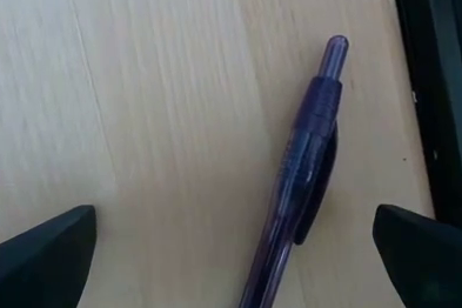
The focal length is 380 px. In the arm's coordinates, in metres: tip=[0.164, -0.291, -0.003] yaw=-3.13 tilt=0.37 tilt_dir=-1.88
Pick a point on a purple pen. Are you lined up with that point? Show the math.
Purple pen: pixel (294, 195)
Going straight down, the gripper lands at: (231, 224)
Error right in the picture ≈ 0.016 m
Error up in the picture ≈ 0.009 m
Picture right, in the arm's axes = (cos(yaw), sin(yaw)) = (cos(-3.13), sin(-3.13)) = (-1.000, -0.012)
Picture up, in the arm's axes = (-sin(yaw), cos(yaw)) = (0.012, -1.000)
Move = error right × picture right + error up × picture up = 0.016 × (-1.000, -0.012) + 0.009 × (0.012, -1.000) = (-0.016, -0.009) m
Target = tip + move = (0.164, -0.291) + (-0.016, -0.009) = (0.148, -0.300) m
Distance to move = √((-0.016)² + (-0.009)²) = 0.018 m
Lined up (within 0.02 m)? 0.018 < 0.02, so yes
